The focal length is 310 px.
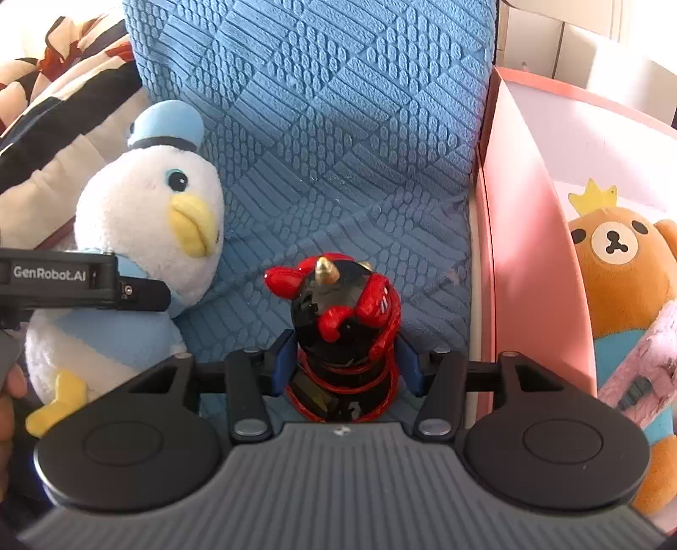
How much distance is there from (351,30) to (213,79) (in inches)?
5.82

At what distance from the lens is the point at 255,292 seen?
0.24m

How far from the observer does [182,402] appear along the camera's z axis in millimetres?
61

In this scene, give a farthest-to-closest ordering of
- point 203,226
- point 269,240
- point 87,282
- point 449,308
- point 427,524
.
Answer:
1. point 269,240
2. point 449,308
3. point 203,226
4. point 87,282
5. point 427,524

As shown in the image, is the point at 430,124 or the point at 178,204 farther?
the point at 430,124

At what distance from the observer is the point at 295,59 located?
0.23 meters

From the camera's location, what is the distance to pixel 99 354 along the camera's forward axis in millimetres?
109

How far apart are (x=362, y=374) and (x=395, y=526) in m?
0.09

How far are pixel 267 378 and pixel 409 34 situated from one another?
0.25m

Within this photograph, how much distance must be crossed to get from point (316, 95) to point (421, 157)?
11.1 centimetres

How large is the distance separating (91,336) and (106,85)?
0.34 m

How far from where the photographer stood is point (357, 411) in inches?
5.00

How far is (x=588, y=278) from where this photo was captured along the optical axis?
0.15 metres

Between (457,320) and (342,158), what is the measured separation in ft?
0.57

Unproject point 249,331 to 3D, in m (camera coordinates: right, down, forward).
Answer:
(-0.070, 0.051, 0.221)

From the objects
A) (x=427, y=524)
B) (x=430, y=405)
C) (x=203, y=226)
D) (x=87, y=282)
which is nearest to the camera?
(x=427, y=524)

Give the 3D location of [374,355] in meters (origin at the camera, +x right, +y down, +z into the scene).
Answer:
(0.011, 0.034, 0.111)

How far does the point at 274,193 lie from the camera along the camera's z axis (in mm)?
299

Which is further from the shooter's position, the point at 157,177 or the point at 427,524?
the point at 157,177

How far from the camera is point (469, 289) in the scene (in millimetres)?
219

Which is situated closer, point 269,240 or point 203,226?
point 203,226

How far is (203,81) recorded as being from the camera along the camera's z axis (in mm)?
259

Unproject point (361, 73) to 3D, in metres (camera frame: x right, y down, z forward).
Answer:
(0.015, -0.159, 0.229)
